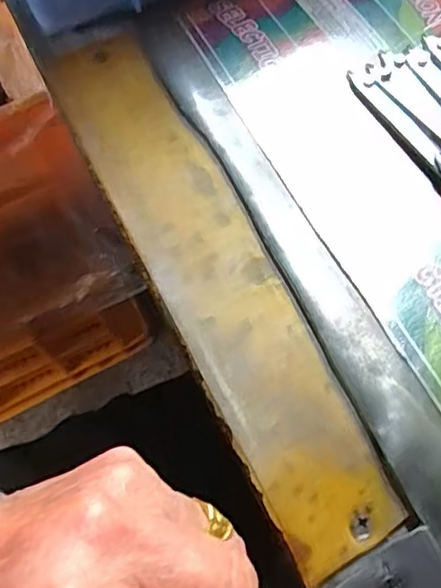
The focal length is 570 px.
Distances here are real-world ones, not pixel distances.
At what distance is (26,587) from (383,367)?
149 millimetres

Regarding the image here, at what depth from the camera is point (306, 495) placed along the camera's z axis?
0.230 metres

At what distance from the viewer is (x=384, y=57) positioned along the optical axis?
0.308m

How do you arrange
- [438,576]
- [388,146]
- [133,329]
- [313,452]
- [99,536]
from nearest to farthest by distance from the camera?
[99,536] → [438,576] → [313,452] → [388,146] → [133,329]

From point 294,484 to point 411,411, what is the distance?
5.4 centimetres

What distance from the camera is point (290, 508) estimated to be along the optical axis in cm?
22.9

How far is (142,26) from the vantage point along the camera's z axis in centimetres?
33.3

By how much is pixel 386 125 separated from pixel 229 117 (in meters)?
0.087

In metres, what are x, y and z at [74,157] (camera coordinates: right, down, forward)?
(-0.130, -0.124, 0.519)

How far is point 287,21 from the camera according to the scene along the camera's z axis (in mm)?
329

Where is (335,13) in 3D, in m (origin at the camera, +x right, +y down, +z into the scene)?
(0.071, -0.173, 0.328)

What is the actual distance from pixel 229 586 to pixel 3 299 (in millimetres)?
540

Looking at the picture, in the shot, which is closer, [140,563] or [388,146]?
[140,563]

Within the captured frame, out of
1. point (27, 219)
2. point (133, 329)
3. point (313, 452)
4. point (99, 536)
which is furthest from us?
point (133, 329)

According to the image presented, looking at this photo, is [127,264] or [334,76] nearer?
[334,76]

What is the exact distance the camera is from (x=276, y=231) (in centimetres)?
27.0

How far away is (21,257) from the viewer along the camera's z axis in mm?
612

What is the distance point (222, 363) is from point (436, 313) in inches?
3.78

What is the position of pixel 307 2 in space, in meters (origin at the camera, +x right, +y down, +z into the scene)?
(0.055, -0.184, 0.336)

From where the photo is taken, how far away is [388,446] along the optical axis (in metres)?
0.230

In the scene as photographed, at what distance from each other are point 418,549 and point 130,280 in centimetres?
50.9

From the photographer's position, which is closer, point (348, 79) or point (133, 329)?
point (348, 79)

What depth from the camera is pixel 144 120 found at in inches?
11.94
